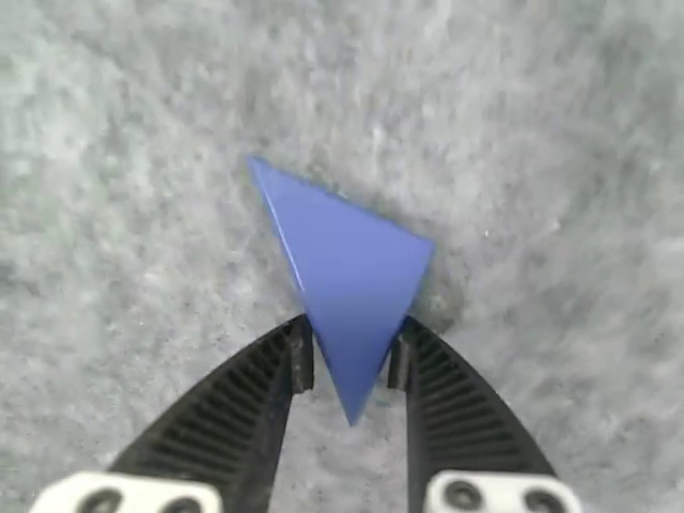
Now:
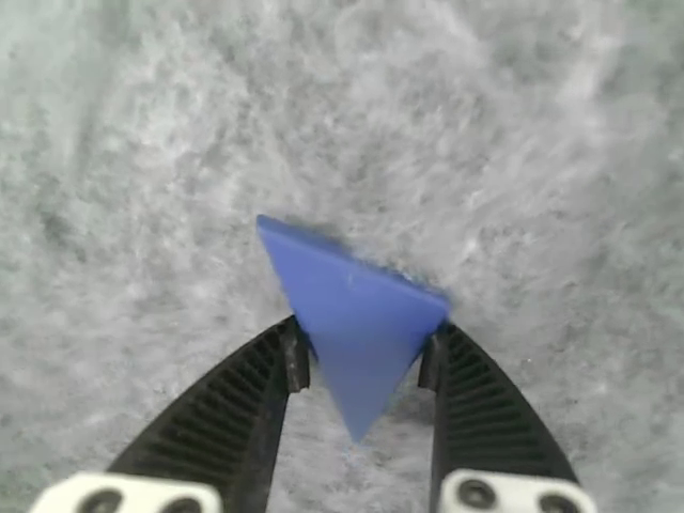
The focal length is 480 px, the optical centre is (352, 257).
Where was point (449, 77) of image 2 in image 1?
out of view
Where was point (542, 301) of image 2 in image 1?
[468, 169]
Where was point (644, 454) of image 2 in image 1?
[640, 286]
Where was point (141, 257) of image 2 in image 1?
[89, 269]
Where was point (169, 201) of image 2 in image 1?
[93, 203]
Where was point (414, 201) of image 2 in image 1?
[310, 117]
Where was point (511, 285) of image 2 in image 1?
[433, 164]
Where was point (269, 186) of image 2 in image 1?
[177, 153]
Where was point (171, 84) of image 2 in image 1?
[55, 92]
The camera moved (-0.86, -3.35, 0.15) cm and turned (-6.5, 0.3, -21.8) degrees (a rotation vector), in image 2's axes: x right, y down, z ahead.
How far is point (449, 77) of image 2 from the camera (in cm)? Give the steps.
Same point in image 1: out of view, so can't triangulate
Depth: about 9.3 cm
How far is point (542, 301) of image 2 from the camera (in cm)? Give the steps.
Same point in image 1: (468, 169)
Lens distortion: small
Without the rotation = (468, 169) rotated by (6.5, -0.3, 21.8) degrees = (503, 163)
Disparity in y = 163 - 301 = -138 px
Pixels from centre = 163 - 257 = -94 px
Depth = (focal length * move down - pixels from centre * move ahead) / disparity = (480 * (-3.35) - (-94) * 0.15) / (-138) = (-1608 - (-14.1)) / (-138) = -1593.9 / (-138) = 11.6 cm
